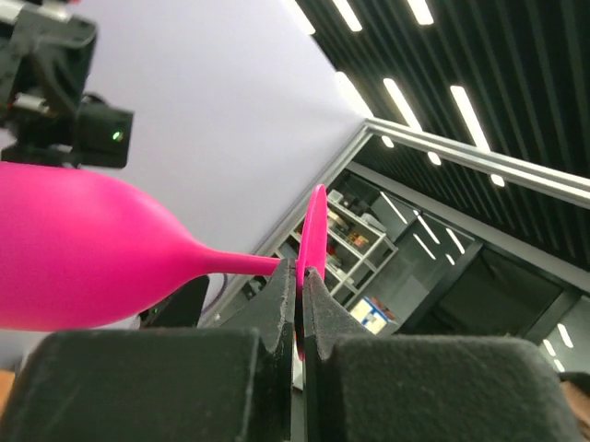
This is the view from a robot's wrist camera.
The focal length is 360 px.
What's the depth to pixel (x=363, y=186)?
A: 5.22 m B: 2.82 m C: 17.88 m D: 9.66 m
A

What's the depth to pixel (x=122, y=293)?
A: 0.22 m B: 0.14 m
B

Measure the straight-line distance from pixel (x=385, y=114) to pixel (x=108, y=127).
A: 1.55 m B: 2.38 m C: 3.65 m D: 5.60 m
C

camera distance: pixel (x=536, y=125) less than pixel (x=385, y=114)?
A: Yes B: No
A

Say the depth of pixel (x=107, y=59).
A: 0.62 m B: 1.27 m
A

